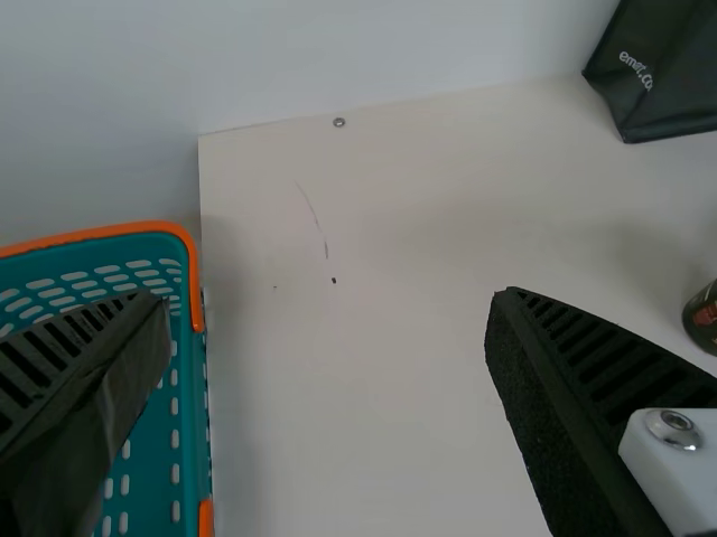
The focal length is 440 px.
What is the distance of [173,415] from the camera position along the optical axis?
0.509 metres

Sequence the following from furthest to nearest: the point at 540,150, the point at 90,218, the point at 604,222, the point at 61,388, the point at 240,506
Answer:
the point at 90,218 → the point at 540,150 → the point at 604,222 → the point at 240,506 → the point at 61,388

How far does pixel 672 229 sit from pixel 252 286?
0.429m

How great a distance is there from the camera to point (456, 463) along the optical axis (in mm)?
353

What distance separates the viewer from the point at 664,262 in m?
0.426

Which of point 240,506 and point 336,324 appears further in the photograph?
point 336,324

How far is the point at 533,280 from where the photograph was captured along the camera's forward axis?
0.423 meters

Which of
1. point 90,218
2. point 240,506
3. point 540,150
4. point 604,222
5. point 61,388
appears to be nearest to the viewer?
point 61,388

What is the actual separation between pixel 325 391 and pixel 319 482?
0.073 metres

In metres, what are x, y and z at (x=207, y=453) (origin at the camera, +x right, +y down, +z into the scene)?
(-0.125, 0.159, 0.359)

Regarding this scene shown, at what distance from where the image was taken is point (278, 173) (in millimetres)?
491

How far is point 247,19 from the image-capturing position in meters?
0.410

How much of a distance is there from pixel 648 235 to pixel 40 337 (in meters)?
0.505

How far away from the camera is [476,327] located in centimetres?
40.4

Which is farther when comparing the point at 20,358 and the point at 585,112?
the point at 585,112

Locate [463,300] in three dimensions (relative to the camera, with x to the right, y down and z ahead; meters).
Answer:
(0.100, 0.037, 0.417)

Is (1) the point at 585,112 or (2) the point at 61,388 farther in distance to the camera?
(1) the point at 585,112

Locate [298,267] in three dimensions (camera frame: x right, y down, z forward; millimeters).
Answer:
(-60, 6, 438)

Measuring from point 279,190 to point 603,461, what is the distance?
0.446 meters

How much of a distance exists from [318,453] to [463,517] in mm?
123

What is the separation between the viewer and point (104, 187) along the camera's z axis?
556 millimetres

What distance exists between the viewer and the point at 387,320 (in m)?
0.410

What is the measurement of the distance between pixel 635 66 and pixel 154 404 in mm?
662
